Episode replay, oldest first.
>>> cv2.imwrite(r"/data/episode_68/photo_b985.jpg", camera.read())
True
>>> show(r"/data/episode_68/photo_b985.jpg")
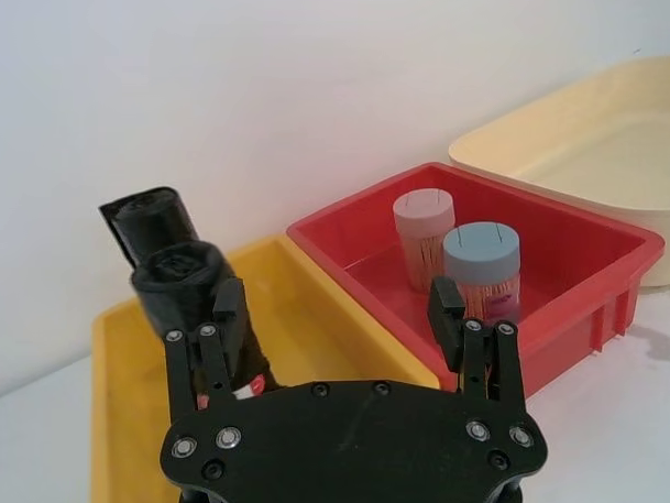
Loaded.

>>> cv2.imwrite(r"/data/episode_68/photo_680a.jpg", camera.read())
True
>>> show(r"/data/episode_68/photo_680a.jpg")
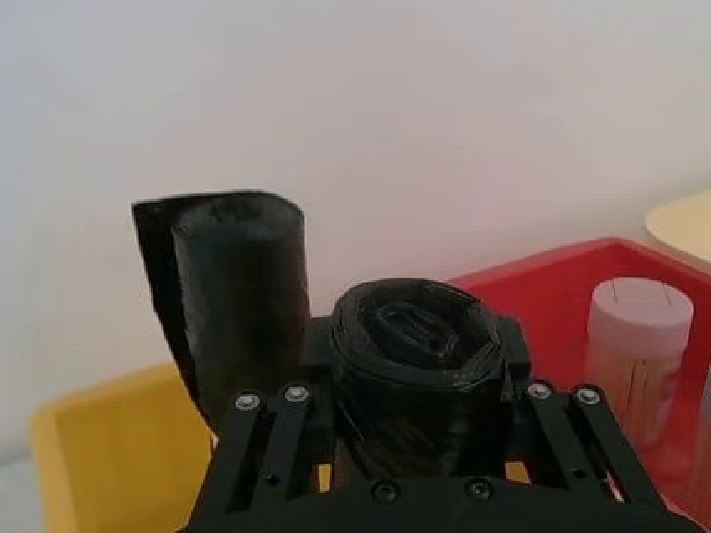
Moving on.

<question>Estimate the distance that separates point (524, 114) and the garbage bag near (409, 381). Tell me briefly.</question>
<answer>Straight-line distance, point (524, 114) to the garbage bag near (409, 381): 0.341 m.</answer>
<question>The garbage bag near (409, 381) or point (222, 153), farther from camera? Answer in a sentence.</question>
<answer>Between point (222, 153) and the garbage bag near (409, 381), the one that lies farther from the camera is point (222, 153).</answer>
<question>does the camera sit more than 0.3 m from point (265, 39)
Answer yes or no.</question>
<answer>yes</answer>
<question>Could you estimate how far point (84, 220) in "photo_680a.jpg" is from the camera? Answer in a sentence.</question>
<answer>The distance between the lens and point (84, 220) in "photo_680a.jpg" is 0.357 m.</answer>
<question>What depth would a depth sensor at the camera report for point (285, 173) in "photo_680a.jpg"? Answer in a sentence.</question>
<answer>The photo places point (285, 173) in "photo_680a.jpg" at a depth of 0.392 m.</answer>
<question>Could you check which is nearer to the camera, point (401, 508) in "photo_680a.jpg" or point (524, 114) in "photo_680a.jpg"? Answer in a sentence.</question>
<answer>Comparing how far point (401, 508) in "photo_680a.jpg" and point (524, 114) in "photo_680a.jpg" are from the camera, the nearer is point (401, 508) in "photo_680a.jpg".</answer>
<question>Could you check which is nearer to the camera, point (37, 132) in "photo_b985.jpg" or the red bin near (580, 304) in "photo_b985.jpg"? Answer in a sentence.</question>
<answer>Point (37, 132) in "photo_b985.jpg" and the red bin near (580, 304) in "photo_b985.jpg" differ in depth, and the closer of them is the red bin near (580, 304) in "photo_b985.jpg".</answer>
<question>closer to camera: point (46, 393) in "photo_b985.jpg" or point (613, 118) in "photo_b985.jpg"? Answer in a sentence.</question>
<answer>In the comparison between point (46, 393) in "photo_b985.jpg" and point (613, 118) in "photo_b985.jpg", the closer to the camera is point (46, 393) in "photo_b985.jpg".</answer>
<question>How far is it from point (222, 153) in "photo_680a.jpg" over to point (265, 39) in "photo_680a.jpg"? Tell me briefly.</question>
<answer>Straight-line distance, point (222, 153) in "photo_680a.jpg" to point (265, 39) in "photo_680a.jpg": 0.065 m.</answer>
